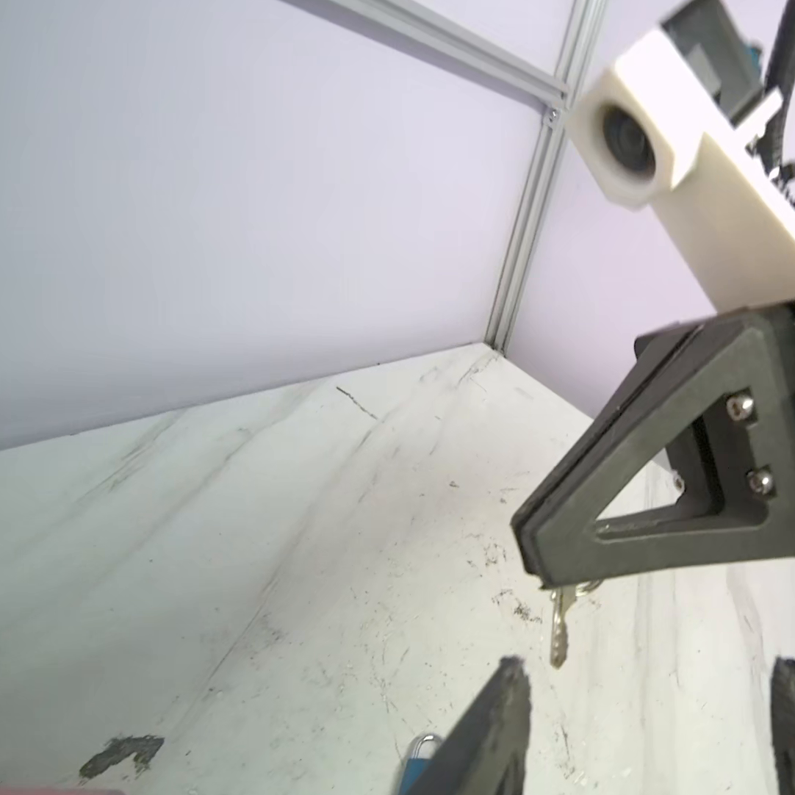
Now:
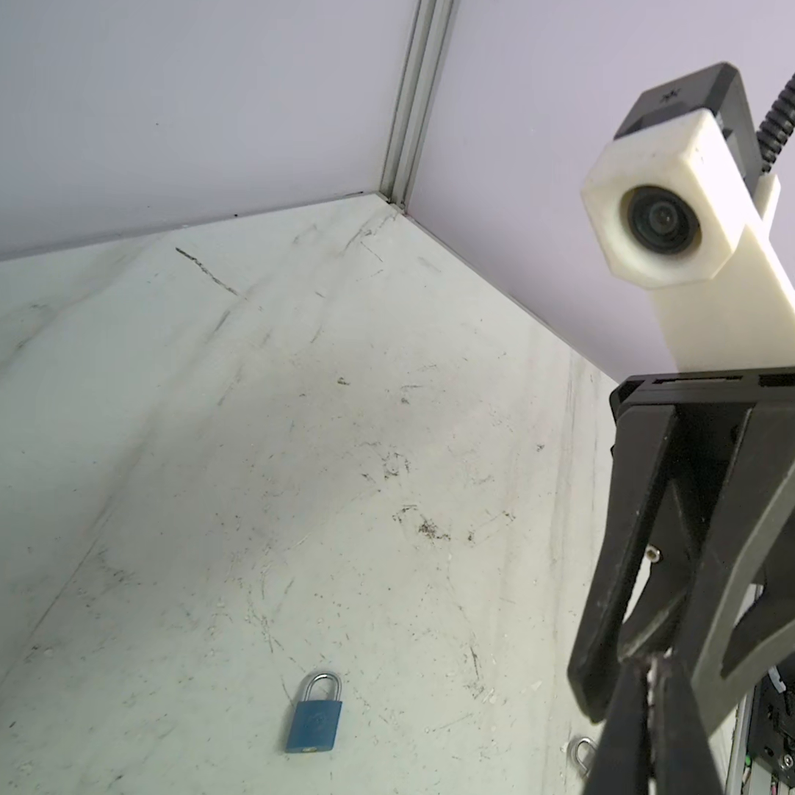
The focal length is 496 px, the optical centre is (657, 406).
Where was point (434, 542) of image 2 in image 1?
[528, 624]
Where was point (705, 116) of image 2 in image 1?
moved
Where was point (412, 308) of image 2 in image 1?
[510, 427]
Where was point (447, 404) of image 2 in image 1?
hidden
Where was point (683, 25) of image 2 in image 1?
hidden
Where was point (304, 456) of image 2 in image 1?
[421, 544]
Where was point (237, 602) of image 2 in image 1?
[363, 665]
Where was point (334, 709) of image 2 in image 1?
hidden
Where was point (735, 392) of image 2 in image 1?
moved
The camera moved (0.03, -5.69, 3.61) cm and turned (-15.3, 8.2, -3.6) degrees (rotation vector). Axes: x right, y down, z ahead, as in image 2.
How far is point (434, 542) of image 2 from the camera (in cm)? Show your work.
In image 1: (528, 624)
Lens distortion: small, but non-square pixels can throw off triangulation
Estimated depth ≈ 42.8 cm
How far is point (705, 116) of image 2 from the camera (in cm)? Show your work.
In image 1: it moved, so can't triangulate
Estimated depth ≈ 11.2 cm
